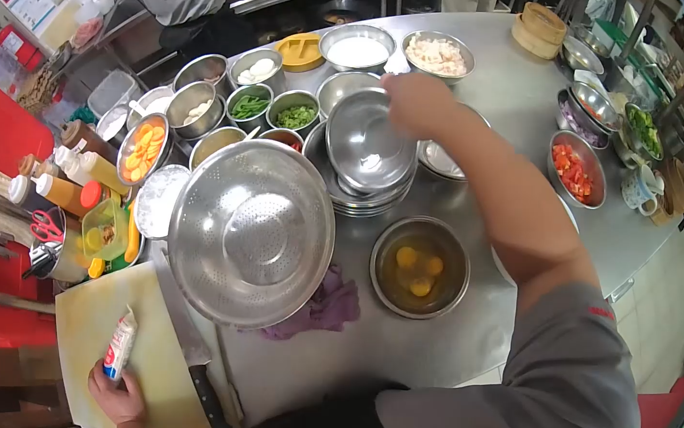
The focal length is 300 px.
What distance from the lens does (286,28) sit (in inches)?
63.64

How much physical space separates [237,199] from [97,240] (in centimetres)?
36.7

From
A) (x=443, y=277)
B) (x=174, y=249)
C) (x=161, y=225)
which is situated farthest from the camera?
(x=161, y=225)

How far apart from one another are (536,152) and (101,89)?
204.4 cm

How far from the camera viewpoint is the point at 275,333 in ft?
1.353

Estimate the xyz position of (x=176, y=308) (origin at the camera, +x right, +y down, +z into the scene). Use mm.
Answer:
(-285, 165, 441)

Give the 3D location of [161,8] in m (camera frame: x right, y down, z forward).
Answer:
(-0.588, -0.746, 0.710)

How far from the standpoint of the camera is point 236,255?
45.8 cm

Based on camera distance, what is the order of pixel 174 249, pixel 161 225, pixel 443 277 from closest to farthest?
1. pixel 174 249
2. pixel 443 277
3. pixel 161 225

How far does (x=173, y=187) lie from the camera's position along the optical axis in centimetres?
51.3

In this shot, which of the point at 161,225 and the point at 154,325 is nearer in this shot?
the point at 154,325

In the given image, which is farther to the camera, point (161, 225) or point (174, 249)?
point (161, 225)

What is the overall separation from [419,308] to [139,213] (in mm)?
510

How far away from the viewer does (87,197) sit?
471 mm

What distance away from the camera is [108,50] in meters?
1.050

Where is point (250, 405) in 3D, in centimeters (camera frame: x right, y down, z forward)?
(-14.7, 33.0, 41.5)

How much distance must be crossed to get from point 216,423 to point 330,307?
10.63 inches

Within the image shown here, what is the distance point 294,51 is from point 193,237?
0.533 meters

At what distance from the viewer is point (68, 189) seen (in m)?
0.447

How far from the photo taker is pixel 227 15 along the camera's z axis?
87.4 cm

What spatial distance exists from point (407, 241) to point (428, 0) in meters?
2.113

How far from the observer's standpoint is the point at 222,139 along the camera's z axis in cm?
50.6
